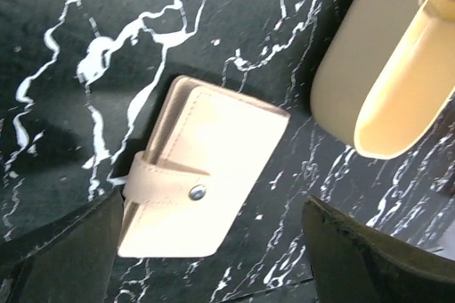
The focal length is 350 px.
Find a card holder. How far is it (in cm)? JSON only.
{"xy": [215, 136], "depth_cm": 17.5}
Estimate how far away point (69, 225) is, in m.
0.10
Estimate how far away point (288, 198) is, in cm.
28.1
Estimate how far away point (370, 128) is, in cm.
25.8
